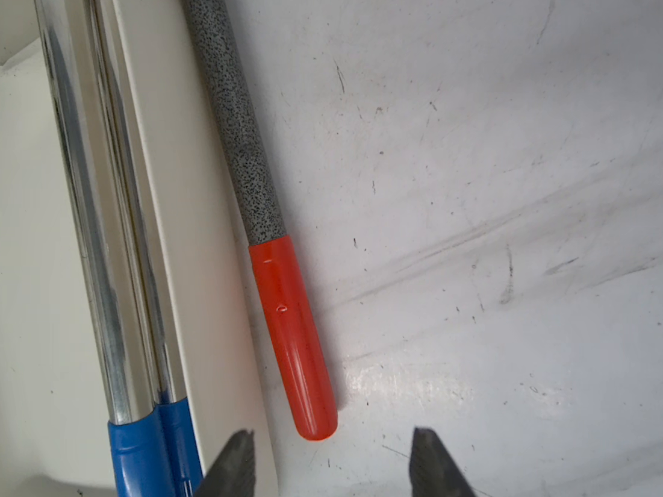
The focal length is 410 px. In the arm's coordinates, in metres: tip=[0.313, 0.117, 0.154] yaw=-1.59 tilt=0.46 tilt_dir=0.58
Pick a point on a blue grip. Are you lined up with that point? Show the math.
Blue grip: pixel (146, 494)
Going straight down, the gripper lands at: (403, 297)
Offset right in the image ≈ -0.123 m
Offset up in the image ≈ -0.091 m
Image right, in the arm's axes = (cos(yaw), sin(yaw)) = (cos(-1.59), sin(-1.59)) = (-0.019, -1.000)
Image up, in the arm's axes = (-sin(yaw), cos(yaw)) = (1.000, -0.019)
Move = offset right * image right + offset up * image up = -0.123 * (-0.019, -1.000) + (-0.091) * (1.000, -0.019) = (-0.089, 0.125) m
New position = tip + move = (0.313, 0.117) + (-0.089, 0.125) = (0.224, 0.242) m
Length of the move = sqrt((-0.089)^2 + 0.125^2) = 0.153 m
Lined up (within 0.02 m)? 0.153 >= 0.02, so no
